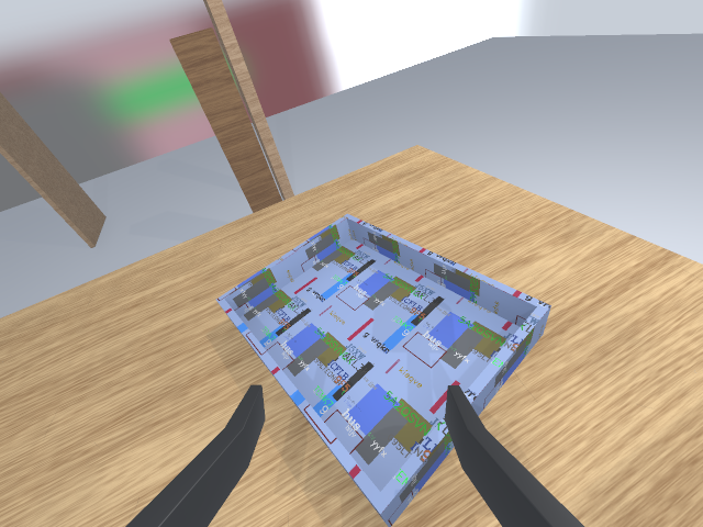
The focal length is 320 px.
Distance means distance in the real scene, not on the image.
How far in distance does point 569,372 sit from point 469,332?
0.062 metres

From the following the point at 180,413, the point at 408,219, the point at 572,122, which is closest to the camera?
the point at 180,413

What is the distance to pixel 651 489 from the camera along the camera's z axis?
0.491 ft

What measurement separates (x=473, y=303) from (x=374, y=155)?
247.4 cm

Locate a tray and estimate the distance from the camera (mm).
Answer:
(382, 348), 235 mm

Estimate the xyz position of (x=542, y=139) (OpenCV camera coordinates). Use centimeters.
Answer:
(128.9, -83.6, 214.2)

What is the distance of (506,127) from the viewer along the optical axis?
2.402m

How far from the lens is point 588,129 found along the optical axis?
6.952ft

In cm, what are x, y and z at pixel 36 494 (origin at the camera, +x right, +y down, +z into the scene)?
(-21.0, 15.4, 21.1)

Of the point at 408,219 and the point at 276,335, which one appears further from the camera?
the point at 408,219

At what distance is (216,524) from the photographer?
0.176 metres

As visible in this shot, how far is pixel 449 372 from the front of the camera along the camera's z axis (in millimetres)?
210

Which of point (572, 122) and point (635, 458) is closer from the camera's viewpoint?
point (635, 458)

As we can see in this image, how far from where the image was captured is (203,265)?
376mm

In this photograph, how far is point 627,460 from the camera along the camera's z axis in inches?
6.27

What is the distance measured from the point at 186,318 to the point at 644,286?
1.266ft

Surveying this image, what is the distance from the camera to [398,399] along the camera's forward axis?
204mm

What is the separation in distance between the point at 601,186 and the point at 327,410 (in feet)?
6.553
